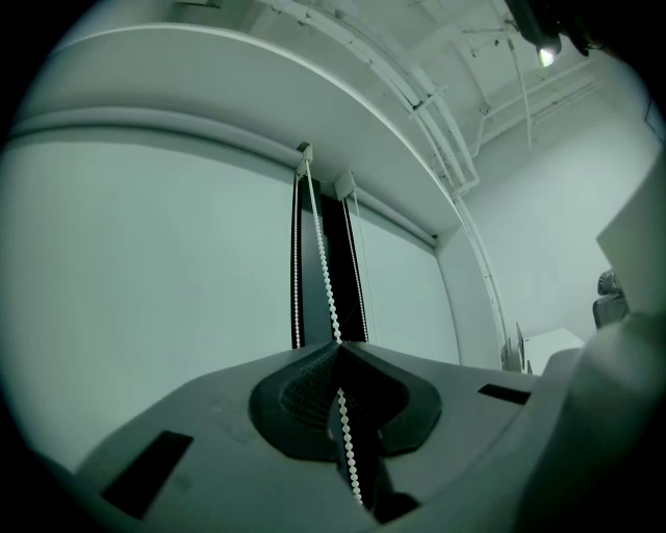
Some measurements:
Input: Which is farther away in this picture, point x=365, y=251 or point x=430, y=188?
1. point x=430, y=188 2. point x=365, y=251
Output: 1
Input: At what distance from the camera does point x=419, y=140 appear?
1. 3998mm 2. 1167mm 3. 630mm 4. 2160mm
Output: 2
Input: Which is the closer of the two, point x=398, y=307 or point x=246, y=128?
1. point x=398, y=307 2. point x=246, y=128
Output: 2
Input: From where this photo was taken, how far away is point x=386, y=243?
1. 2055mm 2. 497mm 3. 4178mm 4. 1011mm
Output: 2
